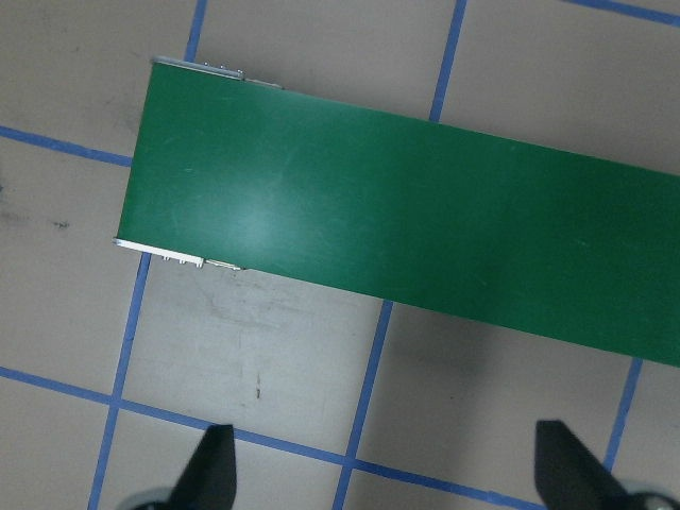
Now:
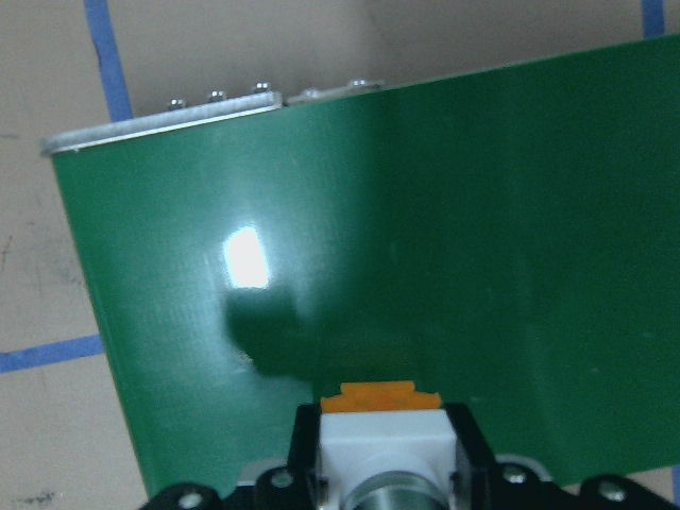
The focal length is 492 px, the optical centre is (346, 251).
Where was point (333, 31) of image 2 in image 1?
[294, 67]
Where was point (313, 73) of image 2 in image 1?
[278, 82]
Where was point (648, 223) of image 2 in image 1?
[362, 180]
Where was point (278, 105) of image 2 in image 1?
[241, 78]
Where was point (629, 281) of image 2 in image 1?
[347, 200]
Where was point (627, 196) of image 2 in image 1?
[357, 165]
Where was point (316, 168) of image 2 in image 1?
[245, 106]
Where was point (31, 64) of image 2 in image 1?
[160, 27]
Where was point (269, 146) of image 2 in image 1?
[232, 91]
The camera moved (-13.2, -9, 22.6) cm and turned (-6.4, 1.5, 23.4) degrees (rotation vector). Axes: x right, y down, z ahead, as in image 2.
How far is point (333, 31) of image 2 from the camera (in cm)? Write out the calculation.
Same point in image 1: (294, 67)
Lens distortion: small
With the camera's turn undone = (294, 67) rotated by (6.4, -1.5, -23.4) degrees = (195, 43)
Parallax in x = 195 - 333 = -138 px
Pixels from centre = 195 - 346 = -151 px
Depth = (focal length * move right - pixels from centre * move ahead) / parallax = (492 * (-13.2) - (-151) * 22.6) / (-138) = (-6494.4 - (-3412.6)) / (-138) = -3081.8 / (-138) = 22.3 cm
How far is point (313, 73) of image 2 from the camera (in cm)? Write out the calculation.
Same point in image 1: (278, 82)
Lens distortion: small
With the camera's turn undone = (278, 82) rotated by (6.4, -1.5, -23.4) degrees = (186, 65)
Parallax in x = 186 - 313 = -127 px
Pixels from centre = 186 - 346 = -160 px
Depth = (focal length * move right - pixels from centre * move ahead) / parallax = (492 * (-13.2) - (-160) * 22.6) / (-127) = (-6494.4 - (-3616)) / (-127) = -2878.4 / (-127) = 22.7 cm
